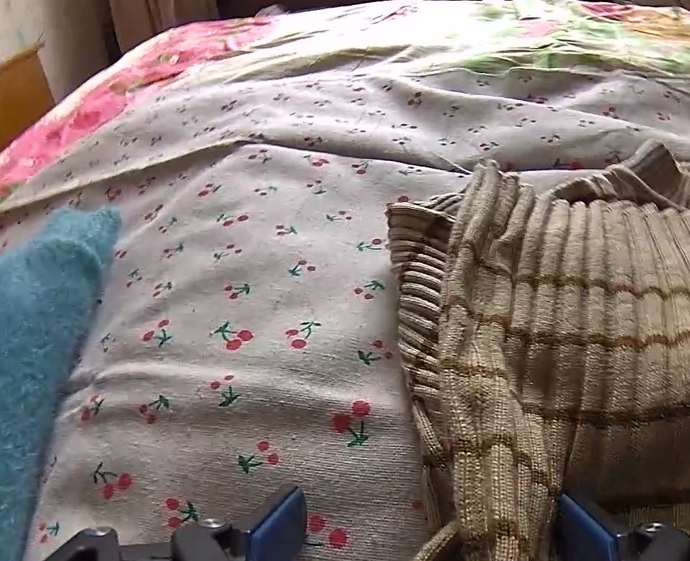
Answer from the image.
[request] For the log: distance between the point at (618, 283) and the point at (175, 93)?
[1] 0.468 metres
[2] 0.334 metres
[reply] 1
[request] whats closer to the camera the point at (198, 75) or the point at (175, 93)
[1] the point at (175, 93)
[2] the point at (198, 75)
[reply] 1
[request] Estimate, in the real 3D scene, the distance from the point at (459, 108) to the point at (419, 157).
[1] 0.048 metres
[2] 0.030 metres
[3] 0.077 metres
[reply] 3
[request] Tell me the distance from the viewpoint to the point at (419, 157).
[1] 0.332 metres
[2] 0.500 metres
[reply] 1
[request] How far away does the point at (210, 276) sit from the point where this was shot?
[1] 0.104 metres
[2] 0.243 metres
[3] 0.068 metres
[4] 0.159 metres
[reply] 2
[request] distance from the point at (539, 354) to the point at (210, 276)?
[1] 0.076 metres
[2] 0.038 metres
[3] 0.019 metres
[4] 0.152 metres
[reply] 4
